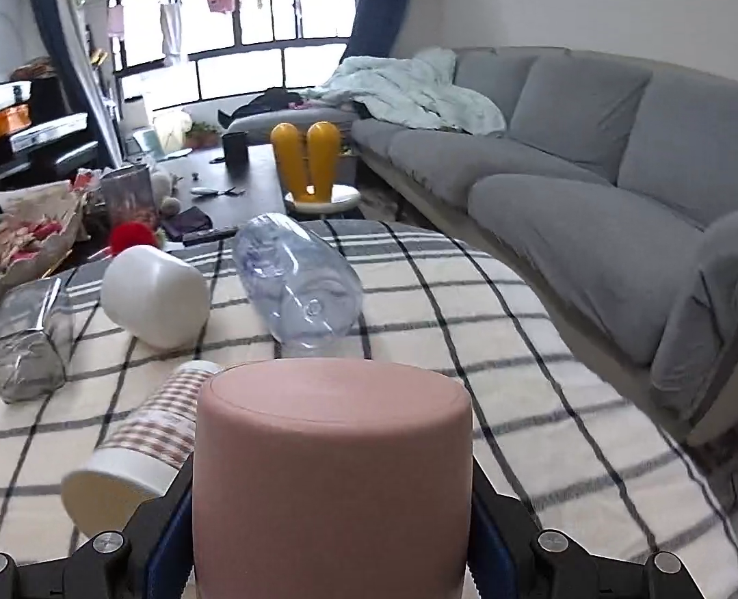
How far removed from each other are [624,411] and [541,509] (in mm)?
103

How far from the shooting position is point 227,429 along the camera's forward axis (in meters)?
0.069

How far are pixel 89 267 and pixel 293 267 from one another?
317mm

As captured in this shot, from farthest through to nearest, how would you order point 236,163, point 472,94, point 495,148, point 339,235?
point 472,94
point 495,148
point 236,163
point 339,235

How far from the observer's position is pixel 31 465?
0.184 meters

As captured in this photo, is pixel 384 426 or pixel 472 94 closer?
pixel 384 426

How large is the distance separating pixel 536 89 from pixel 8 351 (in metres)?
1.998

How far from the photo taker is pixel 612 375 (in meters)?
0.676

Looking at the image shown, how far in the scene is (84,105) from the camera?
2470 mm

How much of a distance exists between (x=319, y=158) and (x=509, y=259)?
2.133 ft

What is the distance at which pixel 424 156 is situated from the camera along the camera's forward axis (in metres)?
1.393

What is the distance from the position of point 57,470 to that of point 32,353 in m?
0.089

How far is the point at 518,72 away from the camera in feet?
5.950

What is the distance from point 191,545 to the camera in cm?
7.6

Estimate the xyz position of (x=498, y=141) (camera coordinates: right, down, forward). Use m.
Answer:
(0.541, -0.659, 1.607)

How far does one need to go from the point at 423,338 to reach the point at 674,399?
0.485 meters

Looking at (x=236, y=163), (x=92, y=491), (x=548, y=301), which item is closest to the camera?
(x=92, y=491)

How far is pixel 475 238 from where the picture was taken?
1.177m

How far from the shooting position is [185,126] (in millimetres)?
4045

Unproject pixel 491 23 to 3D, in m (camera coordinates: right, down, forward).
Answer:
(0.840, -1.842, 2.276)

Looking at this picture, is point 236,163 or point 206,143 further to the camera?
point 206,143

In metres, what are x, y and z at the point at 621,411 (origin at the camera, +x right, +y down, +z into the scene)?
(0.168, 0.067, 0.235)

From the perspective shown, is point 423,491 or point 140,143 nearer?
point 423,491
